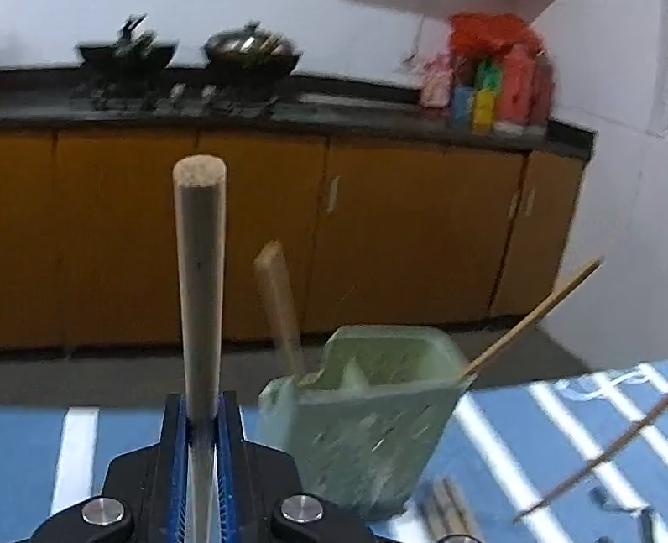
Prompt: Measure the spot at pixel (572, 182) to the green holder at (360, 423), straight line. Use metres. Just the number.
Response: 1.97

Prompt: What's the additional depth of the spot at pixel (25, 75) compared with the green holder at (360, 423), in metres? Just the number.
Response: 1.17

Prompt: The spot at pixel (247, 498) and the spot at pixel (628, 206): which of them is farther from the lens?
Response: spot at pixel (628, 206)

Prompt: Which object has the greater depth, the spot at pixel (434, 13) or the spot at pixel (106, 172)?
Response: spot at pixel (434, 13)

